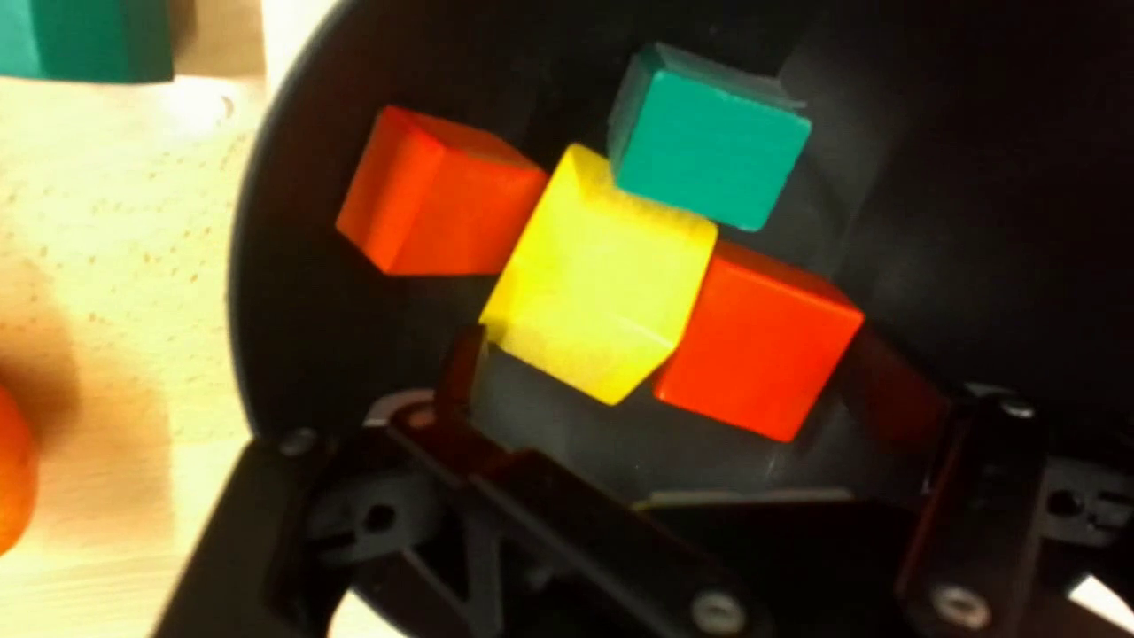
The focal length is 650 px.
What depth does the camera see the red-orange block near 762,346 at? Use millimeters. 154 millimeters.
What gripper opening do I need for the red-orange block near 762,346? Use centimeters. roughly 3.8 centimeters
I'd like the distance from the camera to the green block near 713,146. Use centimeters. The depth is 12.8 centimeters.
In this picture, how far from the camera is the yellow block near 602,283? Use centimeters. The yellow block near 602,283 sits about 14.6 centimeters away.
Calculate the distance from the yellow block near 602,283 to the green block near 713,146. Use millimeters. Straight line: 38 millimeters.
